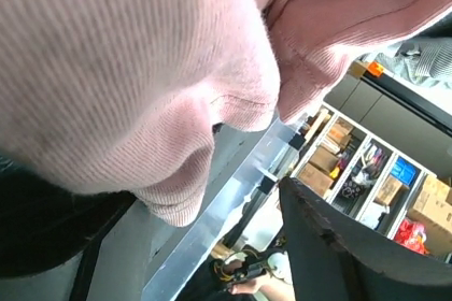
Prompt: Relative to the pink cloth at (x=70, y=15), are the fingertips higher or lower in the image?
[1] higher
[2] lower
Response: 2

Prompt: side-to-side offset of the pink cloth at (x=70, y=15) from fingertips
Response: left: 15mm

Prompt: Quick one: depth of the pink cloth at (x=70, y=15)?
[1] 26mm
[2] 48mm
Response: 2

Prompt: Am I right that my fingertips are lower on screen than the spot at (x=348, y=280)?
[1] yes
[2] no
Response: 2

